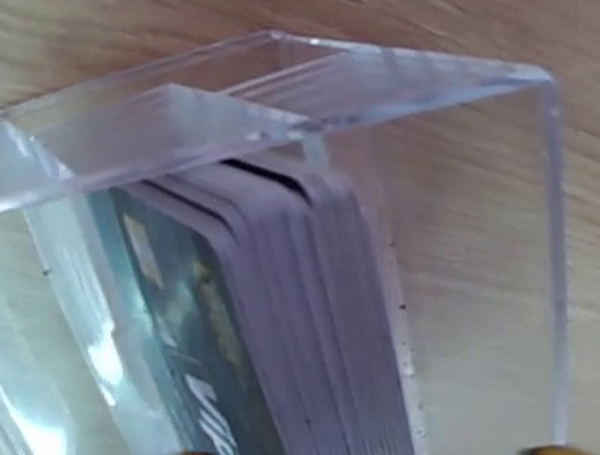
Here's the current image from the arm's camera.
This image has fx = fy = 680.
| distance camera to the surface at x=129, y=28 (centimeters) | 12.9 |
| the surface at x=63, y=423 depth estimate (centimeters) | 16.0 |
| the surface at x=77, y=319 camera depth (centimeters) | 14.8 |
